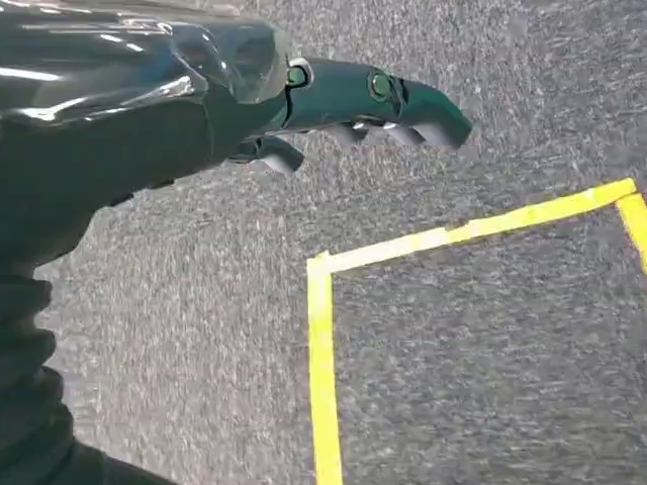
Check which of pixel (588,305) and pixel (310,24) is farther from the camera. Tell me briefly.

Pixel (310,24) is the farther one.

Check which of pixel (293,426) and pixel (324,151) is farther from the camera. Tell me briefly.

Pixel (324,151) is the farther one.

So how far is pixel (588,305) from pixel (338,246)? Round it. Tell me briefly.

I get 35 cm.

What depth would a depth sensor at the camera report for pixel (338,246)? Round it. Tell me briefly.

About 67 cm from the camera.

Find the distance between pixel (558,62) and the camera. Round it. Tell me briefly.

59 cm or so.

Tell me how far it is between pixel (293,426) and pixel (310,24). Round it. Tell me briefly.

Just about 69 cm.

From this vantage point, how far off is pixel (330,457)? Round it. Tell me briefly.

That's 59 cm.

